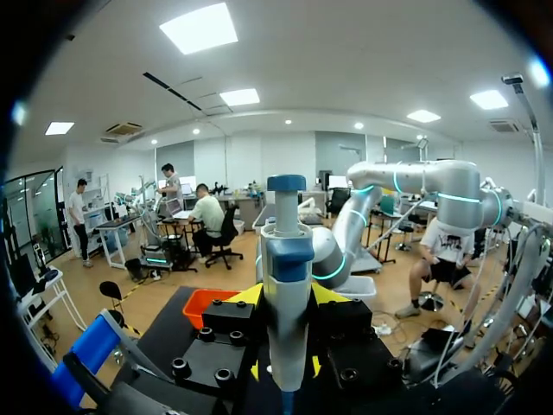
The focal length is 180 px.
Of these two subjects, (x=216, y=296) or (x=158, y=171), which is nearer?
(x=216, y=296)

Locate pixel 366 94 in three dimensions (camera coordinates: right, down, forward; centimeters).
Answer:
(138.4, -207.0, 239.3)

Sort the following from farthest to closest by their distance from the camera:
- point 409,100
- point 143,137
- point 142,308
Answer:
point 143,137
point 409,100
point 142,308

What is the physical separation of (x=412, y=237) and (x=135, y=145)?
7.410 m

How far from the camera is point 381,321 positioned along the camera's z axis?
1.318 meters

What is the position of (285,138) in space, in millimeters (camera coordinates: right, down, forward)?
(7, -2261, 5021)

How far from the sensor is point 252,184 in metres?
4.169

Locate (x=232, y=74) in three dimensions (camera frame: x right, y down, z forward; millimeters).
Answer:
(-687, -1855, 1803)

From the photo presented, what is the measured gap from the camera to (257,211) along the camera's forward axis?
4055 mm

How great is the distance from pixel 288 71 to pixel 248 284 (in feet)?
9.097

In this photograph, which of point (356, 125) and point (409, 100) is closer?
point (409, 100)

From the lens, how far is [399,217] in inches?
85.29

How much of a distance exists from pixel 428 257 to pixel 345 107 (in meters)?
3.261

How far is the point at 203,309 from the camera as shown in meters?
0.605

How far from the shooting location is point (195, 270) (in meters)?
2.308

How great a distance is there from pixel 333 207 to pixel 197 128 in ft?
12.407

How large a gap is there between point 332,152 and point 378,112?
214.4 cm

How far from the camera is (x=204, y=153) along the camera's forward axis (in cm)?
503.4

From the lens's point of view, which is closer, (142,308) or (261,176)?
(142,308)

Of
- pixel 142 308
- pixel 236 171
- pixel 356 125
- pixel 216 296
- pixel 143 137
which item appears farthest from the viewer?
pixel 236 171

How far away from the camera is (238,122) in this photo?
378.2 cm

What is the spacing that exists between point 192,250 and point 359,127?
4.946 metres

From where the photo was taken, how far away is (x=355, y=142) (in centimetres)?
516.5
